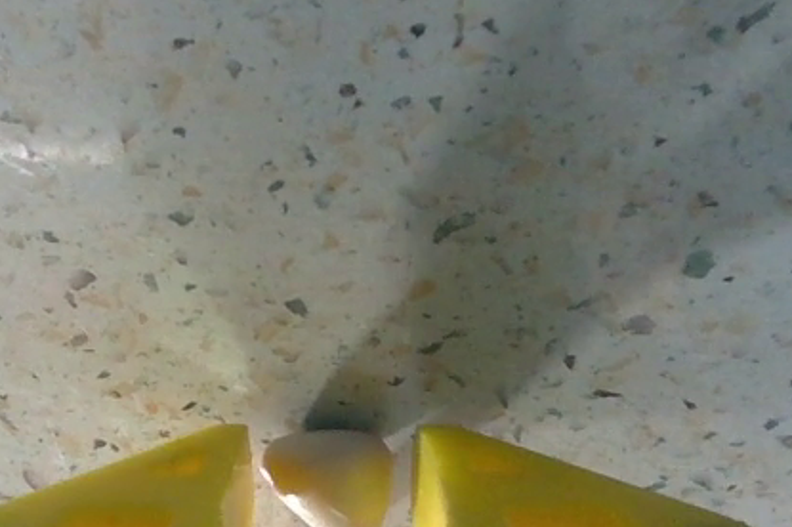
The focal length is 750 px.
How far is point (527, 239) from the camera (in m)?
0.083
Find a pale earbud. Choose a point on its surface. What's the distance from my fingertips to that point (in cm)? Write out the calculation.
Where the fingertips would meet: at (330, 461), depth ≈ 9.3 cm
Pale earbud: at (331, 476), depth ≈ 9.0 cm
Forward = object depth - fingertip depth = 9.0 - 9.3 = -0.3 cm
Right of the fingertips ≈ 0.0 cm
Down from the fingertips ≈ 0.1 cm
Total distance = √(forward² + right² + down²) = √((-0.3)² + 0.0² + 0.1²) = 0.3 cm
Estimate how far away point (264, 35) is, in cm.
7.3
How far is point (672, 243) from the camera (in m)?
0.083
